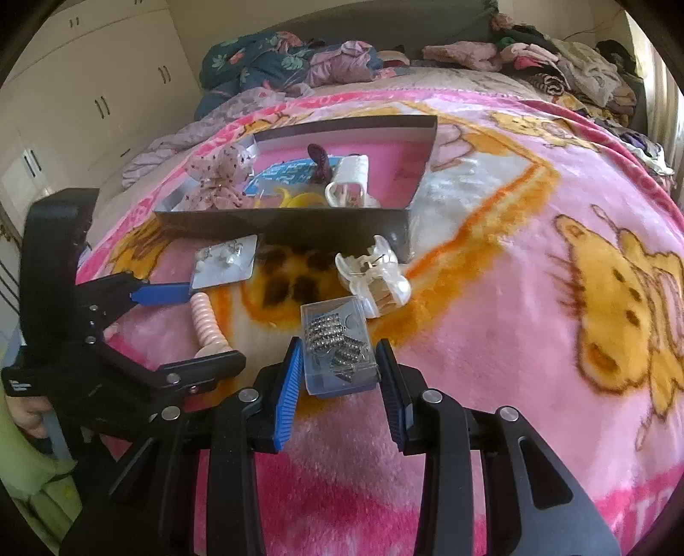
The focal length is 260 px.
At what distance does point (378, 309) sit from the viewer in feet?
0.479

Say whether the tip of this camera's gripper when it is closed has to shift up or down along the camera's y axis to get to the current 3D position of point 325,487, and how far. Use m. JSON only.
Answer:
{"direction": "down", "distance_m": 0.060}

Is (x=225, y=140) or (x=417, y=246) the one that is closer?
(x=417, y=246)

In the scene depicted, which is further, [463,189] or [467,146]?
[467,146]

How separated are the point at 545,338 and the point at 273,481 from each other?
0.162m

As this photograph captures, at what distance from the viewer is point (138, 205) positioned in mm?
439

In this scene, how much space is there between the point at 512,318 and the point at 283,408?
125 mm

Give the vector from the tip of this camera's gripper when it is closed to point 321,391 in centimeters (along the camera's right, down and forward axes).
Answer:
(-0.9, 1.2, -2.1)

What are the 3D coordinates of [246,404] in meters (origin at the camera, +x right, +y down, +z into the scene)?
(-0.029, 0.038, 0.071)

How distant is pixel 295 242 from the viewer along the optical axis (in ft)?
0.646

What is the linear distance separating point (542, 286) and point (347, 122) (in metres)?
0.317

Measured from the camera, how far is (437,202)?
206 millimetres

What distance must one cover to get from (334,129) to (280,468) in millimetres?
385

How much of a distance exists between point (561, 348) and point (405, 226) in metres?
0.117

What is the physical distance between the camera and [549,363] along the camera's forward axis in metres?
0.101

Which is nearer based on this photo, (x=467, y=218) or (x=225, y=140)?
(x=467, y=218)

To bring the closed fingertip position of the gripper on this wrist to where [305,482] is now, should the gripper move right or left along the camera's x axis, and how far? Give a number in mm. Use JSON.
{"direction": "left", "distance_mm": 18}

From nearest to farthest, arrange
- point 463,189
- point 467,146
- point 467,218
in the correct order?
point 467,218
point 463,189
point 467,146

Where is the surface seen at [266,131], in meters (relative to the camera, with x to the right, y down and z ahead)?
(-0.121, -0.247, 0.371)

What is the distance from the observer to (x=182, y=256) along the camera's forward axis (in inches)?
9.48

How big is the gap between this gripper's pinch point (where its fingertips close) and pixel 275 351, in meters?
0.049

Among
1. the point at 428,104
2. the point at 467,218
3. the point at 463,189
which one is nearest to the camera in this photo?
the point at 467,218

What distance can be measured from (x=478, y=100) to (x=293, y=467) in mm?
714

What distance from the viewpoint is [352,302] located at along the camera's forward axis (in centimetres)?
12.5

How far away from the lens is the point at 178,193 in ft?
0.952

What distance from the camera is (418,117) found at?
27.7 centimetres

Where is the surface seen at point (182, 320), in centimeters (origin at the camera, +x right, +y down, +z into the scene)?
(-12.9, 3.3, 18.5)
